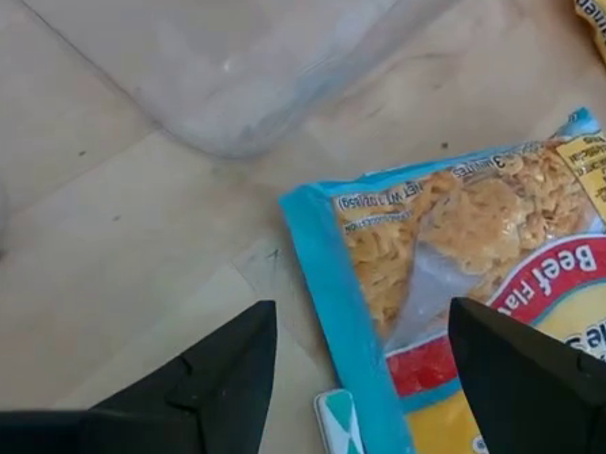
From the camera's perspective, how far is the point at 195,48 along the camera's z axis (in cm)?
15.4

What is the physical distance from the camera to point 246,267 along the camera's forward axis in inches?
5.65

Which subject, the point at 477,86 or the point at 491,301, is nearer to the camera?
the point at 491,301

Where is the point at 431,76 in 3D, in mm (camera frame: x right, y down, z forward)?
(58, -68, 198)

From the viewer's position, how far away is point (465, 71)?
208 millimetres

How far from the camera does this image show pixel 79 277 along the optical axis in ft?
0.41

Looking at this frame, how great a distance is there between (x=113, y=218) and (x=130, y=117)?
0.109ft

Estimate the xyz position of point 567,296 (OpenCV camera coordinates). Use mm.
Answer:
(88, 23, 141)

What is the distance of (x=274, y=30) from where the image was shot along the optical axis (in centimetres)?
16.9

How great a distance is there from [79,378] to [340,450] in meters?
0.08

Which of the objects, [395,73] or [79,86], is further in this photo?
[395,73]

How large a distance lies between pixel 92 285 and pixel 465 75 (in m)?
0.18

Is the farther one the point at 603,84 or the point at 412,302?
the point at 603,84

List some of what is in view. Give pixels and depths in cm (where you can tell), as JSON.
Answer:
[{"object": "clear plastic bin", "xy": [236, 56]}, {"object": "packet", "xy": [492, 274], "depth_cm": 13.9}]

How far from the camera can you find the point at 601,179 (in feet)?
0.52

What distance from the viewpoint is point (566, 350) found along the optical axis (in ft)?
0.24

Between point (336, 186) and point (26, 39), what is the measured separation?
10.2 cm

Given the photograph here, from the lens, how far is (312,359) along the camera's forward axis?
14.5 cm
